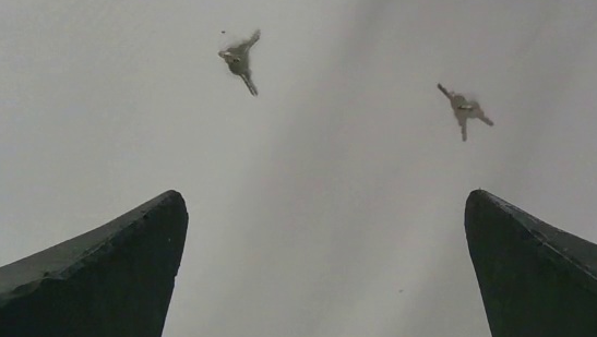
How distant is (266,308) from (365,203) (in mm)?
110

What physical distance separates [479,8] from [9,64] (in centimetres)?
37.7

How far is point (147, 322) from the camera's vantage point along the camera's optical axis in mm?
122

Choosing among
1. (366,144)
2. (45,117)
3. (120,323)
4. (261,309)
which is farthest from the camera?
(366,144)

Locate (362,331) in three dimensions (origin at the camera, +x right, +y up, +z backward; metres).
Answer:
(0.051, -0.128, -0.374)

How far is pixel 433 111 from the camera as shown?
39.7 centimetres

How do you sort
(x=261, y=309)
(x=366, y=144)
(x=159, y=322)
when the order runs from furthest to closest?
(x=366, y=144) → (x=261, y=309) → (x=159, y=322)

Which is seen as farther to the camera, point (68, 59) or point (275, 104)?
point (275, 104)

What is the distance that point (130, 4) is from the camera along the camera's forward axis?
13.06 inches

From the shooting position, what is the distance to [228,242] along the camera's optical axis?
347 millimetres

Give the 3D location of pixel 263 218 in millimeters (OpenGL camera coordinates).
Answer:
(-25, -37, -354)

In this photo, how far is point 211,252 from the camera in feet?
1.125

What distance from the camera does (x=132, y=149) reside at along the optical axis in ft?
1.082

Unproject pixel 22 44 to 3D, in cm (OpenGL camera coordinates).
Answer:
(-18.0, 8.2, -31.2)

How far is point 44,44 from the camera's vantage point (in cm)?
31.6

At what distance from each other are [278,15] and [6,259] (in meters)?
0.249

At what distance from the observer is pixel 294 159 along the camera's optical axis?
0.362 m

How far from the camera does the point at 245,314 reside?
0.348 m

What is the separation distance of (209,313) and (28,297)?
278mm

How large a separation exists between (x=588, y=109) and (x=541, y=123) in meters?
0.063

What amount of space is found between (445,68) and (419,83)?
0.031 metres

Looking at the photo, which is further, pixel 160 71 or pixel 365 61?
pixel 365 61

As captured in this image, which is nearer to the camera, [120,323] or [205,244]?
[120,323]
